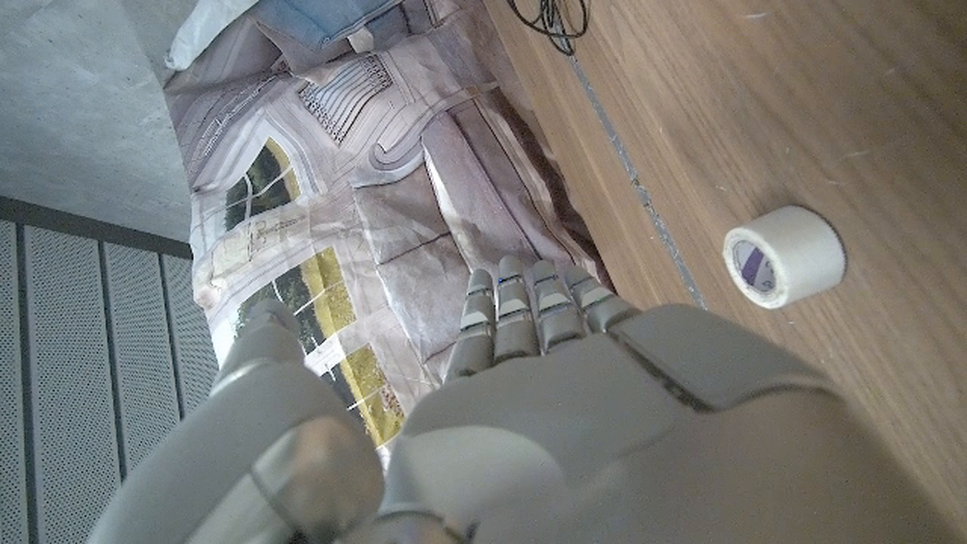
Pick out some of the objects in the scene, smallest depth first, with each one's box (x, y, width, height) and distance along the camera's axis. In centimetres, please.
white tape roll: [724, 206, 122, 102]; 15.1 cm
black cable: [508, 0, 81, 56]; 35.8 cm
printed fabric sheet: [169, 2, 432, 453]; 69.1 cm

